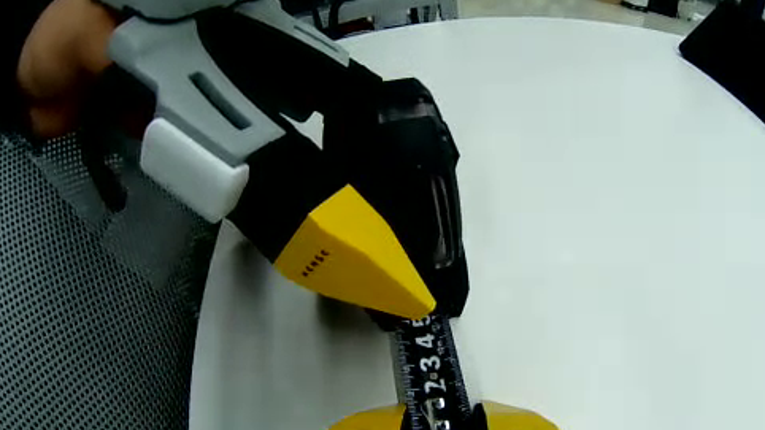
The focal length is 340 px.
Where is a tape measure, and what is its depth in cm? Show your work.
Pixel: (429, 376)
Edges: (399, 388), (461, 372)
Apparent span = √((461 - 399)² + (388 - 372)²) = 64 px
Actual span ≈ 2.3 cm
Distance = focal length × actual span / apparent span = 340 × 2.3 / 64 = 12.2 cm
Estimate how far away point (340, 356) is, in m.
0.141
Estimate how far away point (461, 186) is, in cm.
19.6
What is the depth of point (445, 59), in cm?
30.7
